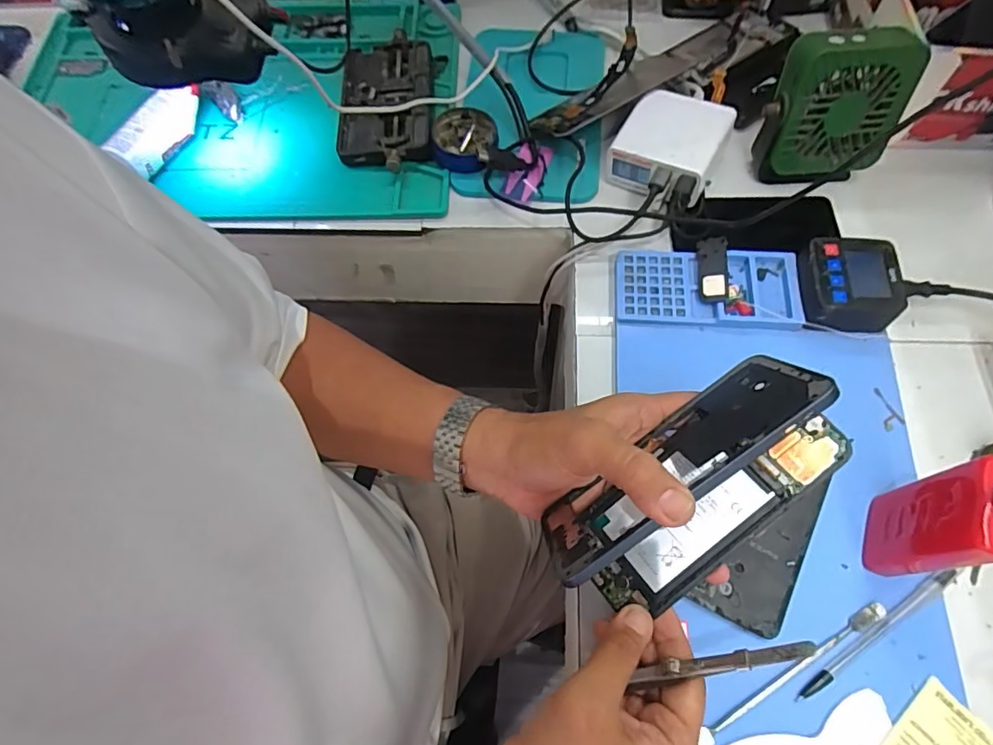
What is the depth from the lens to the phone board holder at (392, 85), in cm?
50.0
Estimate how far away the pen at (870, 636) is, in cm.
34.3
